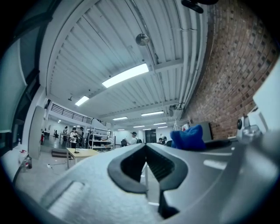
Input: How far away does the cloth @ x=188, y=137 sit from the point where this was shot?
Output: It's 3.6 in away.
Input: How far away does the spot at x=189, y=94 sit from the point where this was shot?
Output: It's 69.6 in away.
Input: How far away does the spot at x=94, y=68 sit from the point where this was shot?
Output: It's 50.2 in away.
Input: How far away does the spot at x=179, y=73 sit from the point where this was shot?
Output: It's 62.5 in away.
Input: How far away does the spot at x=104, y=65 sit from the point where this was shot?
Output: It's 49.4 in away.
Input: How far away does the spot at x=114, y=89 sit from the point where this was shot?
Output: It's 83.0 in away.
